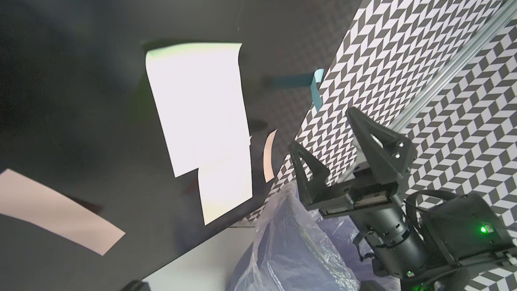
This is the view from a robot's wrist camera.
1. Tell me the horizontal and vertical moves to align the end effector with the pink sticky note located at (14,196).
10.6 cm to the left, 2.4 cm up
2. Distance from the jaw tips to the pink sticky note located at (14,196) along the approach axis?
2.4 cm
